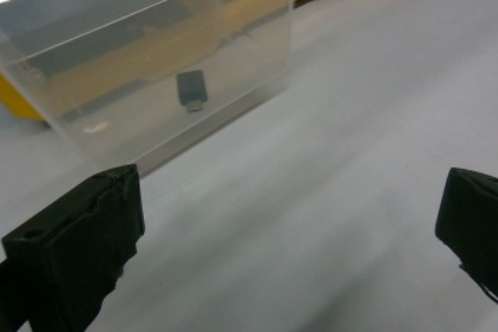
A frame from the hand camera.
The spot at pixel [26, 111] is 0.021m above the tabletop.
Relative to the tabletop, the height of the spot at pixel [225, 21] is 0.017m.
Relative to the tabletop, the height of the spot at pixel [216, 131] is 0.000m.
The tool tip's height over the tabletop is 0.040m.
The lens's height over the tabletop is 0.134m.
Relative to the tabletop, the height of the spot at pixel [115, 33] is 0.037m.
